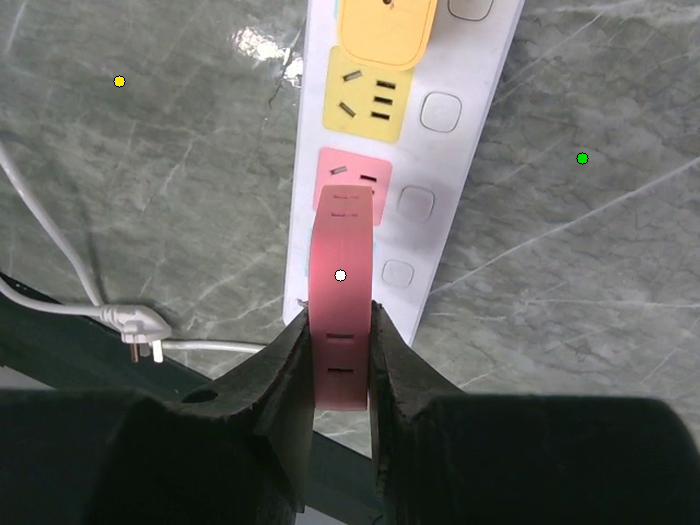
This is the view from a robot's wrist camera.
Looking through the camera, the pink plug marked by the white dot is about 4 in away.
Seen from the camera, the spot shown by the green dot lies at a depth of 8 in.
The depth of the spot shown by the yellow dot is 9 in.
